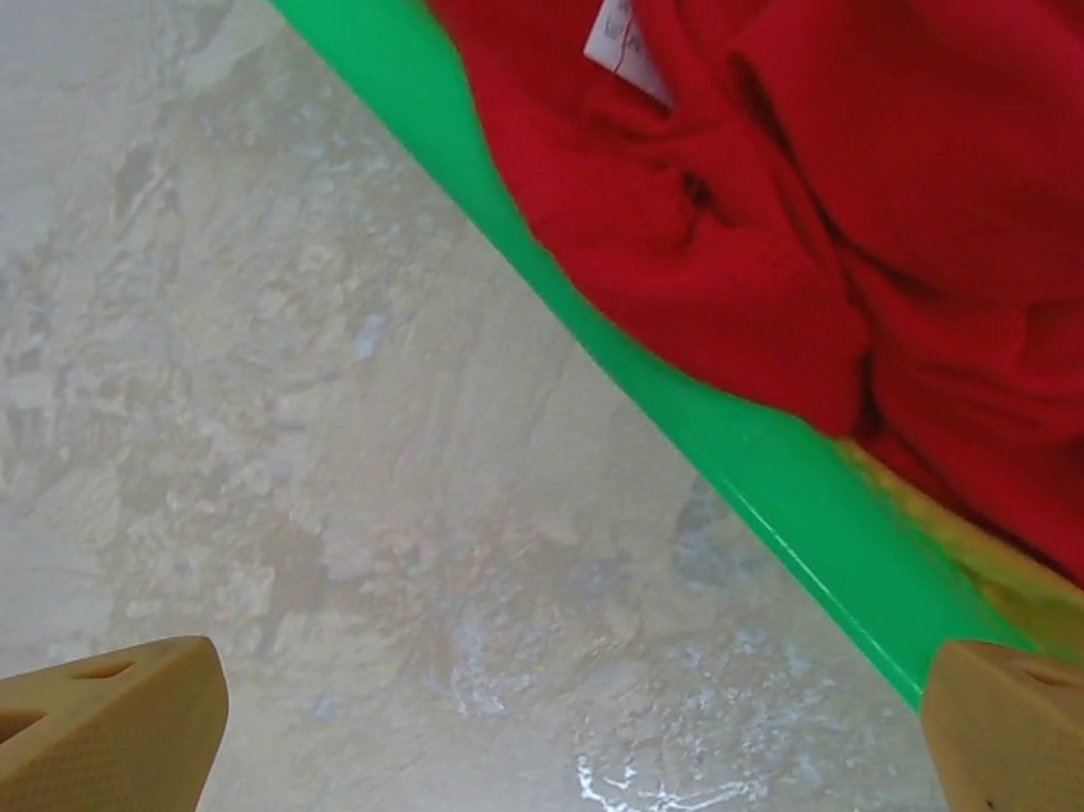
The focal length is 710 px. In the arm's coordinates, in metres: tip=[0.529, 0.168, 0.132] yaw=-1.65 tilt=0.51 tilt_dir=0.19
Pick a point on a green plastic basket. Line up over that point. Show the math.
Green plastic basket: at (715, 441)
Spot straight below the gripper: (632, 541)
Error right in the picture ≈ 0.020 m
Error up in the picture ≈ 0.031 m
Picture right, in the arm's axes = (cos(yaw), sin(yaw)) = (cos(-1.65), sin(-1.65)) = (-0.079, -0.997)
Picture up, in the arm's axes = (-sin(yaw), cos(yaw)) = (0.997, -0.079)
Move = error right × picture right + error up × picture up = 0.020 × (-0.079, -0.997) + 0.031 × (0.997, -0.079) = (0.029, -0.022) m
Target = tip + move = (0.529, 0.168) + (0.029, -0.022) = (0.558, 0.146) m
Length of the move = √(0.029² + (-0.022)²) = 0.036 m
Lined up before the move (within 0.02 m)? 0.036 ≥ 0.02, so no
